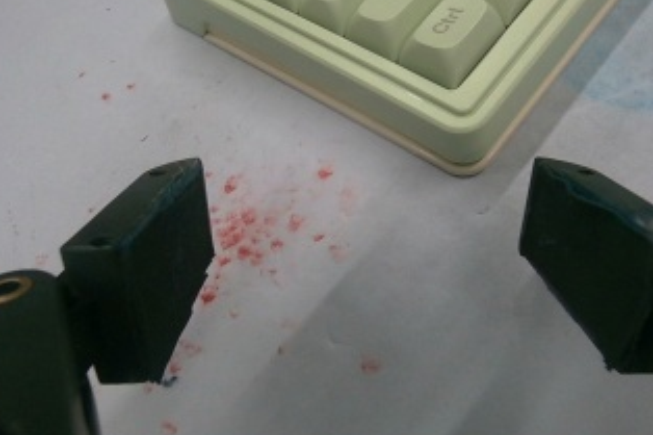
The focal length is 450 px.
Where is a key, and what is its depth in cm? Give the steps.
Pixel: (460, 30)
Edges: (422, 76), (483, 2)
Apparent size = √((483 - 422)² + (76 - 2)²) = 96 px
Actual size ≈ 2.2 cm
Depth = focal length × actual size / apparent size = 450 × 2.2 / 96 = 10.3 cm
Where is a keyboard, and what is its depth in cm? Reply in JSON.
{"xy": [429, 48], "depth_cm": 10.9}
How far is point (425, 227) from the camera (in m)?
0.122
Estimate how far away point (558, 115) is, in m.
0.123
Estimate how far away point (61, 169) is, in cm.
17.4
